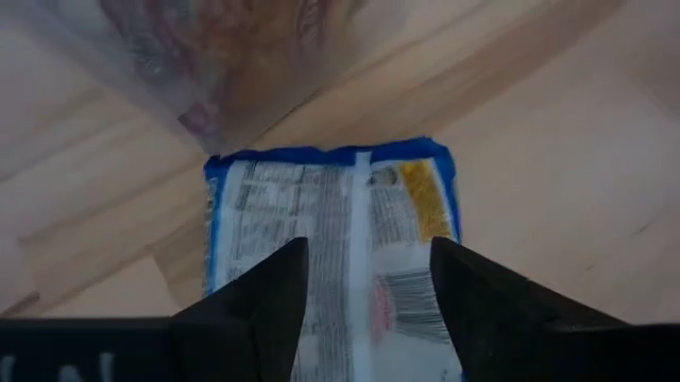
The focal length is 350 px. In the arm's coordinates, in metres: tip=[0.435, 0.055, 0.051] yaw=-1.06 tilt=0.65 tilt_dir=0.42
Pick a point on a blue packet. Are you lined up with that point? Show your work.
Blue packet: pixel (335, 239)
Going straight down, the gripper lands at: (363, 263)
Error right in the image ≈ -0.012 m
Error up in the image ≈ 0.010 m
Image right, in the arm's axes = (cos(yaw), sin(yaw)) = (cos(-1.06), sin(-1.06)) = (0.489, -0.872)
Image up, in the arm's axes = (-sin(yaw), cos(yaw)) = (0.872, 0.489)
Move = error right · image right + error up · image up = -0.012 · (0.489, -0.872) + 0.010 · (0.872, 0.489) = (0.003, 0.015) m
Goal = tip + move = (0.435, 0.055) + (0.003, 0.015) = (0.438, 0.070) m
Length of the move = √(0.003² + 0.015²) = 0.015 m
Lined up (within 0.02 m)? 0.015 < 0.02, so yes
